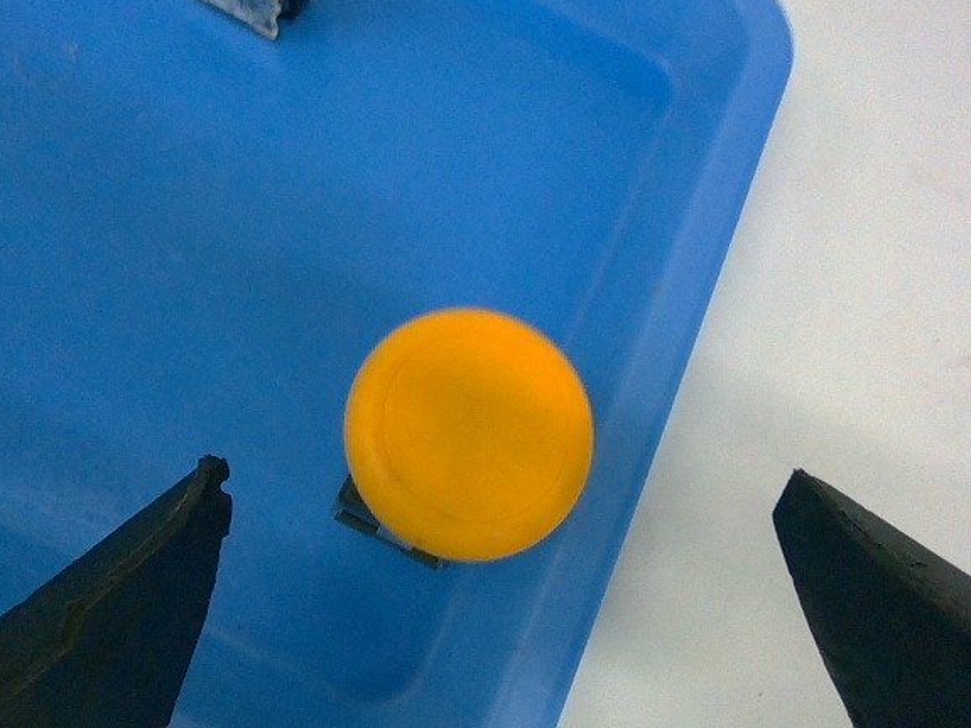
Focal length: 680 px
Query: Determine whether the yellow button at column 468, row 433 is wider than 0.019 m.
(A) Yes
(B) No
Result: A
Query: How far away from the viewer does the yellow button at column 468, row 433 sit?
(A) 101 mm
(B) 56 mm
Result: A
